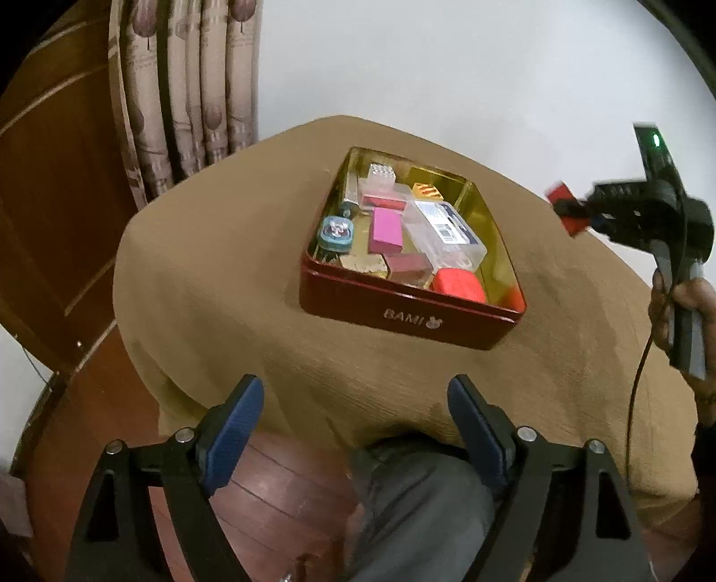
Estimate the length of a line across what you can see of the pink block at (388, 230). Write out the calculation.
Physical size ≈ 3.2 cm
Opposite edges: (370, 229), (402, 232)
Apparent size = √((402 − 370)² + (232 − 229)²) = 32 px
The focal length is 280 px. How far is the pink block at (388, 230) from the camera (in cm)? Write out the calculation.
Depth = focal length × physical size / apparent size = 280 × 3.2 / 32 = 28.0 cm
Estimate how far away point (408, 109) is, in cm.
51.1
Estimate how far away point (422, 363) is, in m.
0.21
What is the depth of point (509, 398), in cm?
20.0
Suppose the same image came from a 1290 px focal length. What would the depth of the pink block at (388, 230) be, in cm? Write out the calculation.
Depth = focal length × physical size / apparent size = 1290 × 3.2 / 32 = 129.0 cm
